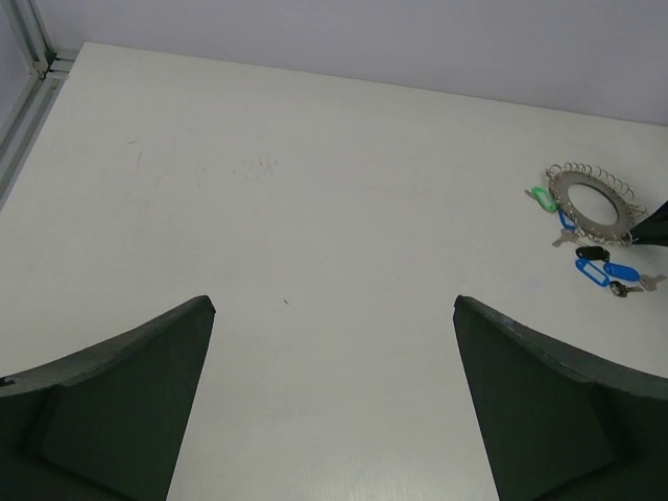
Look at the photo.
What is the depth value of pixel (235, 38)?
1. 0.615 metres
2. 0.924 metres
1
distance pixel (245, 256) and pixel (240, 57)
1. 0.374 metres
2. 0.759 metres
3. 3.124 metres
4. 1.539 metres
1
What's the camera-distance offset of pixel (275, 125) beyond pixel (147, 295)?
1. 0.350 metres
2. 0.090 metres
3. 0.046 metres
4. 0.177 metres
4
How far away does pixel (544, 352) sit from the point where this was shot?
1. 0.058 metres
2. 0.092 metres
2
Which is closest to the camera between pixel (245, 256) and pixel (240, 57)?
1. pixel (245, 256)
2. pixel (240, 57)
1
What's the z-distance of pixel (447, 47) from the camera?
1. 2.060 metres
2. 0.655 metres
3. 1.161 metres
2
